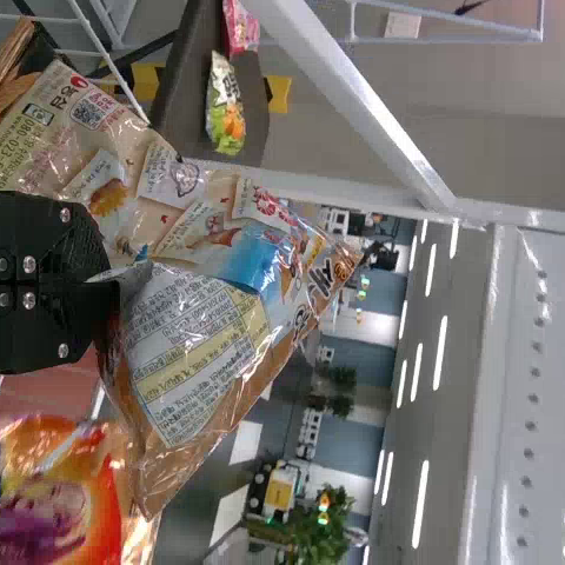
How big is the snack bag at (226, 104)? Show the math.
Physical size ≈ 22.8 cm
Endpoints: (226, 58), (226, 153)
Apparent size = 153 − 58 = 95 px
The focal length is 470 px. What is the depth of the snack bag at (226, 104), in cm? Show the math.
Distance from the camera = focal length × physical size / apparent size = 470 × 22.8 / 95 = 112.8 cm
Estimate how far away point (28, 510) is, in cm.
25.2
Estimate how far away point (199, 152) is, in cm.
113.5
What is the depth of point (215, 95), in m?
1.082
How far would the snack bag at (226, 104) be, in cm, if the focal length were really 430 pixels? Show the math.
Distance from the camera = focal length × physical size / apparent size = 430 × 22.8 / 95 = 103.2 cm
